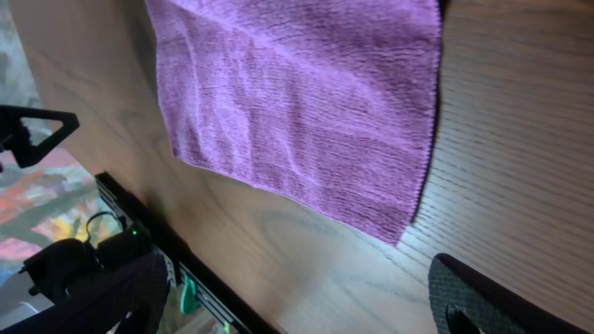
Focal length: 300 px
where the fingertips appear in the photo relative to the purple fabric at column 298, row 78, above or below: below
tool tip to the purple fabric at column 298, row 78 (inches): 6.2
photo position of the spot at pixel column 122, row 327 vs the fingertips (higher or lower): lower
